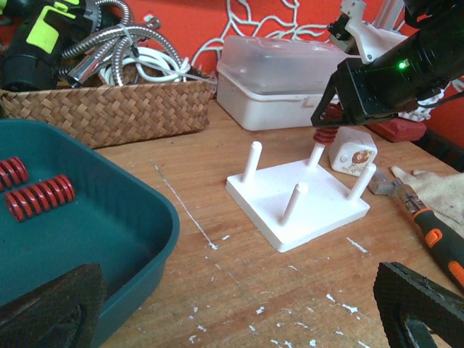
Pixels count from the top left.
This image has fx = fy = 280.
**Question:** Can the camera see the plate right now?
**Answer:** yes

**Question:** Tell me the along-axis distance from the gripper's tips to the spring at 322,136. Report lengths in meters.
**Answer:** 0.302

